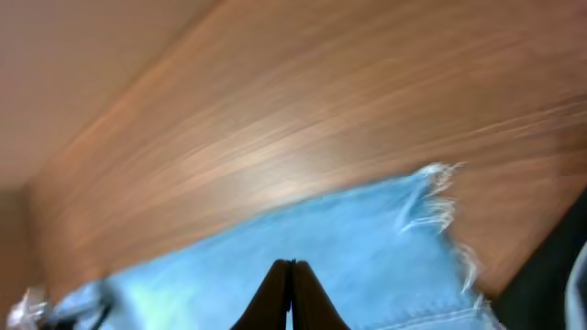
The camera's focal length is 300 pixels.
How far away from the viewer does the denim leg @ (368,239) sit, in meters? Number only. 0.237
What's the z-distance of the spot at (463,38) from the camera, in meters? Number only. 0.188
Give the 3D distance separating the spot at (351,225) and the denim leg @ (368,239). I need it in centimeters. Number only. 1.7
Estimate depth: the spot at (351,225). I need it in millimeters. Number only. 243
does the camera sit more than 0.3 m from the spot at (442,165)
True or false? False.
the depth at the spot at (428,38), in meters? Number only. 0.199
